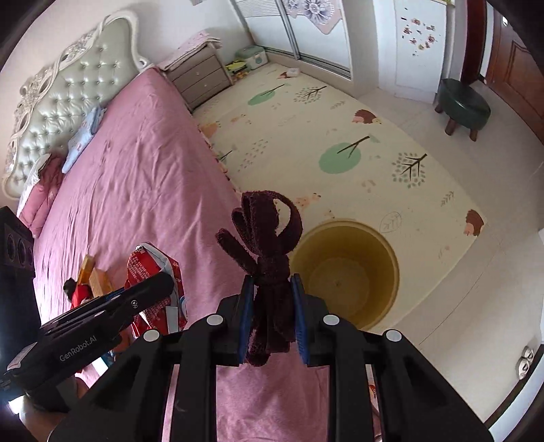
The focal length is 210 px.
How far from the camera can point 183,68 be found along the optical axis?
3.636ft

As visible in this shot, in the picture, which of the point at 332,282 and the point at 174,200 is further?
the point at 332,282

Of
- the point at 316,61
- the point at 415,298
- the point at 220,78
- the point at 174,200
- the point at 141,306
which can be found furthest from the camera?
the point at 220,78

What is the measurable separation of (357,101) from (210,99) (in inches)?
45.61

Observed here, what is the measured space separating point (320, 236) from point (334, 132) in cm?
66.5

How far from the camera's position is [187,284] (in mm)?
279

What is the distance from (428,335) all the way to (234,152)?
125.0cm

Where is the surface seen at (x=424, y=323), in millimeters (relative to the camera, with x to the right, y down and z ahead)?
(559, 347, 548)

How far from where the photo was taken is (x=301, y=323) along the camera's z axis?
0.265 ft

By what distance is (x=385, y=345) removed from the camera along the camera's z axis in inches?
2.36

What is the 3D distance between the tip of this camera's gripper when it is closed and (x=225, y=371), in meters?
0.175

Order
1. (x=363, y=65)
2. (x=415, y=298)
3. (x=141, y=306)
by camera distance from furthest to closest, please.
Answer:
1. (x=363, y=65)
2. (x=415, y=298)
3. (x=141, y=306)

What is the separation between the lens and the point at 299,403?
0.184 meters

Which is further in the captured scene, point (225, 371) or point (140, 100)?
point (140, 100)

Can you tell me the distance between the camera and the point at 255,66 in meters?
1.445

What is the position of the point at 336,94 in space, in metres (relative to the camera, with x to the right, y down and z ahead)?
(0.402, -0.821, 1.045)

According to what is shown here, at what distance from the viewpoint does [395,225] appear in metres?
0.704

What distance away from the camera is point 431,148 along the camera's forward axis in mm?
758

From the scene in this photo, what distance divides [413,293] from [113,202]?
3.270 feet

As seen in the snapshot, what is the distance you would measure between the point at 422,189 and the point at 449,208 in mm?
151

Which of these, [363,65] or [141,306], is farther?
[363,65]

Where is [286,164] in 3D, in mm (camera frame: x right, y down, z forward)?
(74, -304, 952)

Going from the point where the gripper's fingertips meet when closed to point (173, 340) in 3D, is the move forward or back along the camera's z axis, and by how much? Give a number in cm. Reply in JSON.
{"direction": "back", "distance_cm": 5.8}

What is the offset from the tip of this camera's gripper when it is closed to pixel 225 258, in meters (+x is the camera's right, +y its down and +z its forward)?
(-0.066, 0.007, 0.165)

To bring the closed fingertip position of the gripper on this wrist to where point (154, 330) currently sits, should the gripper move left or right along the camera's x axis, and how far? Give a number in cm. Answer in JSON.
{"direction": "left", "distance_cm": 4.8}

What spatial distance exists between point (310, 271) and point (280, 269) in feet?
2.056

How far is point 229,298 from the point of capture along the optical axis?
97 mm
